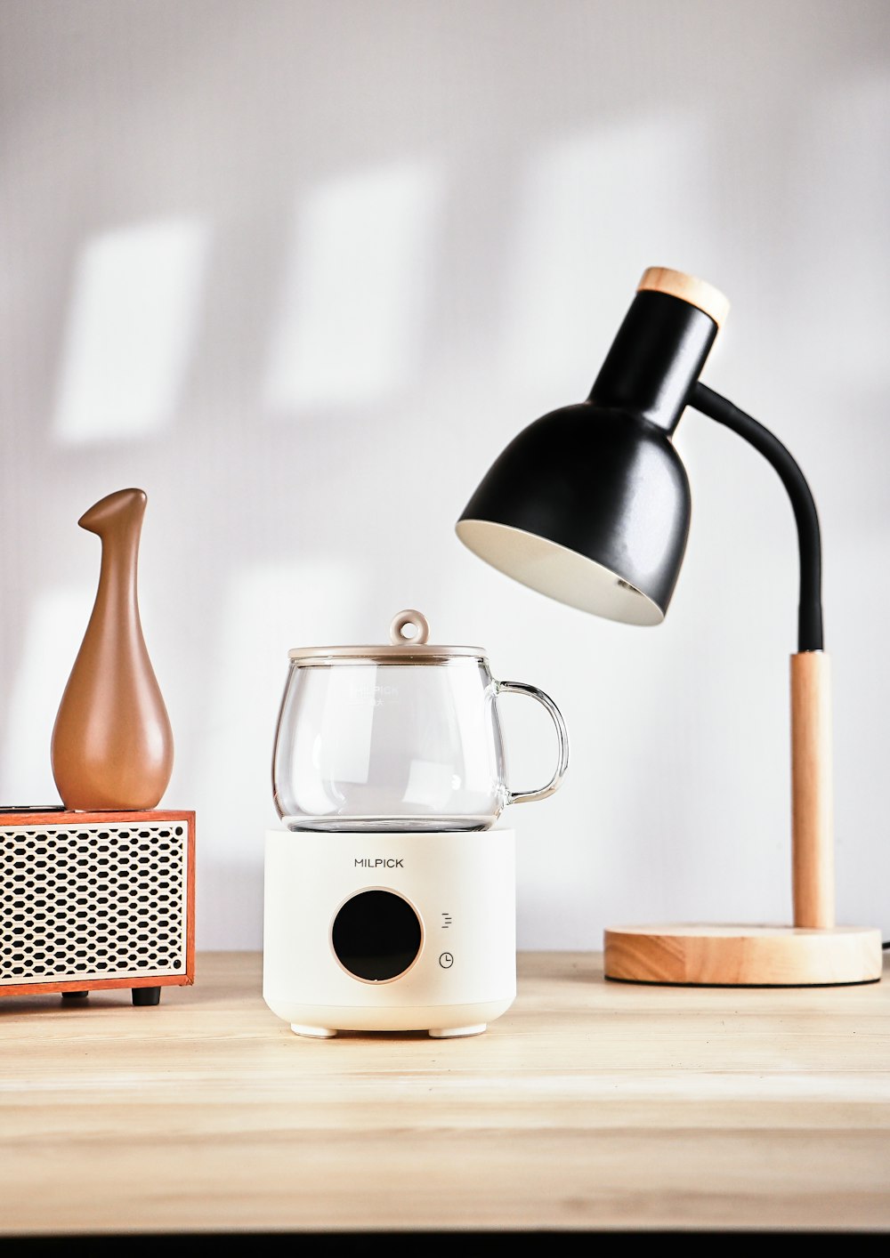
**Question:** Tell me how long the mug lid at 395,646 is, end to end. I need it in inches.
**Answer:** I make the mug lid at 395,646 about 3.9 in.

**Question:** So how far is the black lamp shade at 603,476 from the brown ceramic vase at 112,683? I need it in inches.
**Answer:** 11.7 in

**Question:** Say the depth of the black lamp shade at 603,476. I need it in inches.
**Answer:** Approximately 39.8 in.

